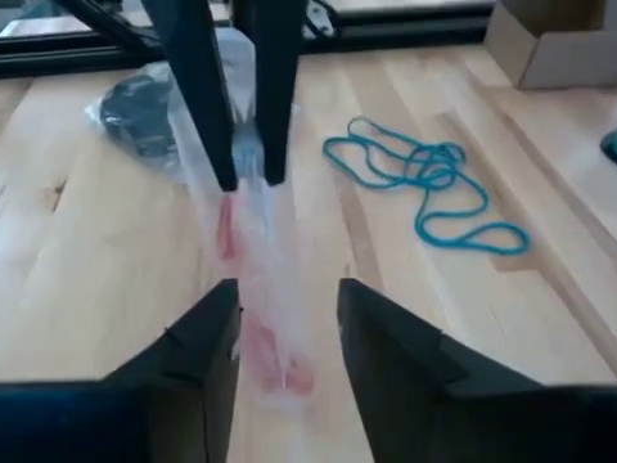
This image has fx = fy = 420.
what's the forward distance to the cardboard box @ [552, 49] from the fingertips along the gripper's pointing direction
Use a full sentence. Along the tool axis, the cardboard box @ [552, 49] sits beyond the tool tip by 0.316 metres.
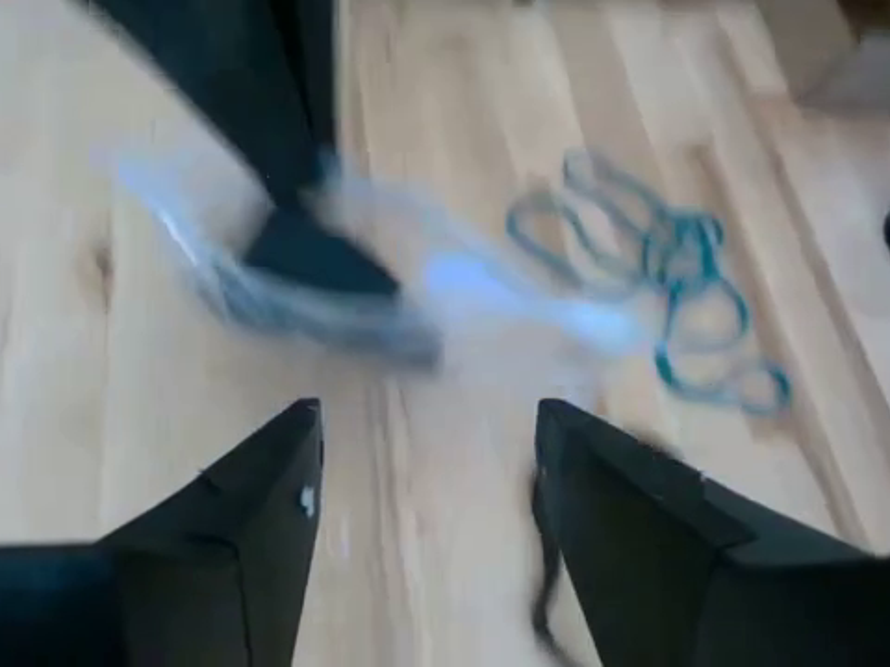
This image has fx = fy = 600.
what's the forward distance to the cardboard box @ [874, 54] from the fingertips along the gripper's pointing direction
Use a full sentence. Along the tool axis, the cardboard box @ [874, 54] sits beyond the tool tip by 0.296 metres.
